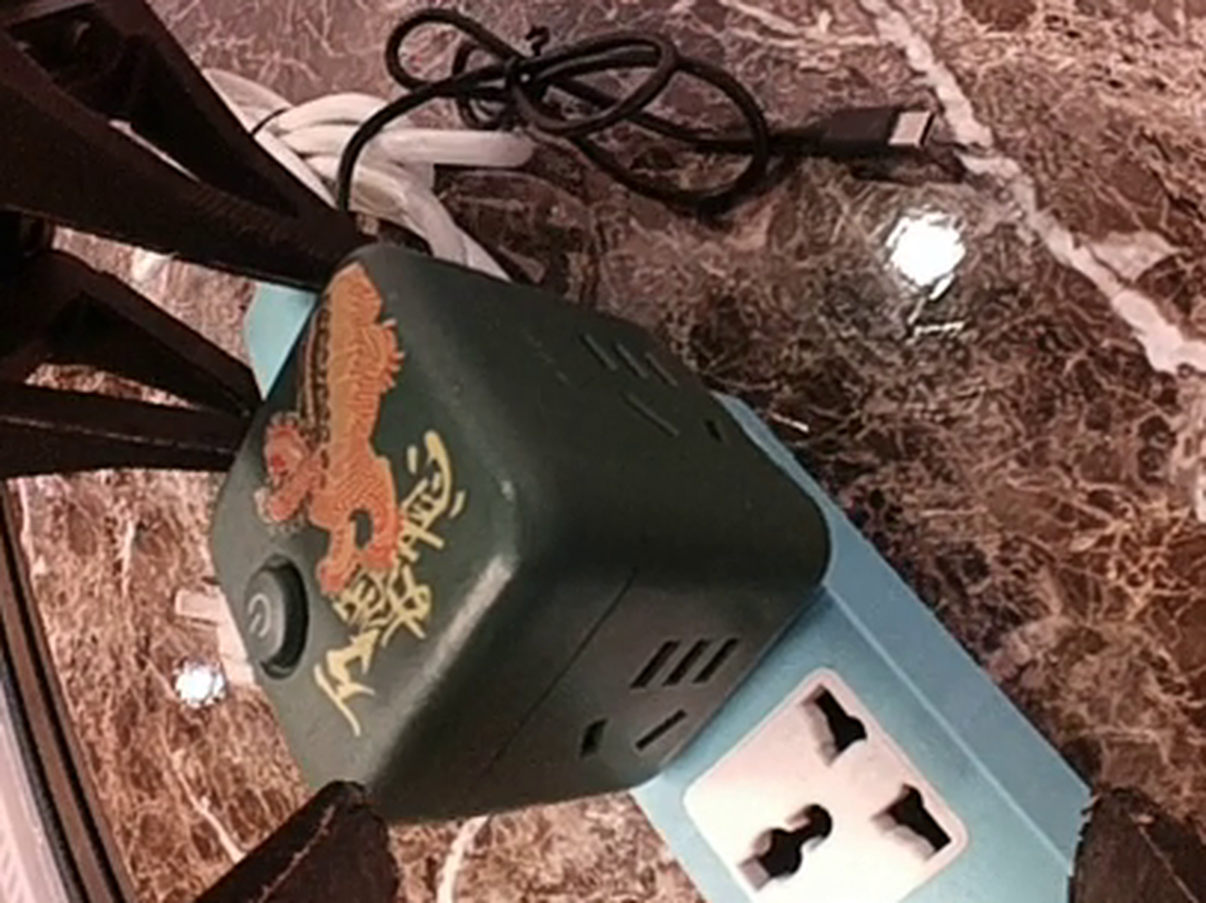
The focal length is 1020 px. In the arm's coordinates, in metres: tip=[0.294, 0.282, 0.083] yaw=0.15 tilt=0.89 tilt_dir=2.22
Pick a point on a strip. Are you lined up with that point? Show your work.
Strip: at (854, 806)
Going straight down, the gripper lands at: (898, 793)
Gap right in the picture ≈ -0.007 m
Gap up in the picture ≈ -0.002 m
Picture right, in the arm's axes = (cos(yaw), sin(yaw)) = (cos(0.15), sin(0.15)) = (0.989, 0.149)
Picture up, in the arm's axes = (-sin(yaw), cos(yaw)) = (-0.149, 0.989)
Move = gap right · picture right + gap up · picture up = -0.007 · (0.989, 0.149) + (-0.002) · (-0.149, 0.989) = (-0.007, -0.003) m
New position = tip + move = (0.294, 0.282) + (-0.007, -0.003) = (0.287, 0.279) m
Length of the move = √((-0.007)² + (-0.003)²) = 0.008 m
Lined up (within 0.02 m)? 0.008 < 0.02, so yes
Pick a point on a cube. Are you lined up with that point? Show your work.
Cube: at (509, 524)
Going straight down, the gripper lands at: (898, 793)
Gap right in the picture ≈ -0.014 m
Gap up in the picture ≈ 0.033 m
Picture right, in the arm's axes = (cos(yaw), sin(yaw)) = (cos(0.15), sin(0.15)) = (0.989, 0.149)
Picture up, in the arm's axes = (-sin(yaw), cos(yaw)) = (-0.149, 0.989)
Move = gap right · picture right + gap up · picture up = -0.014 · (0.989, 0.149) + 0.033 · (-0.149, 0.989) = (-0.019, 0.031) m
New position = tip + move = (0.294, 0.282) + (-0.019, 0.031) = (0.275, 0.313) m
Length of the move = √((-0.019)² + 0.031²) = 0.036 m
Lined up (within 0.02 m)? 0.036 ≥ 0.02, so no
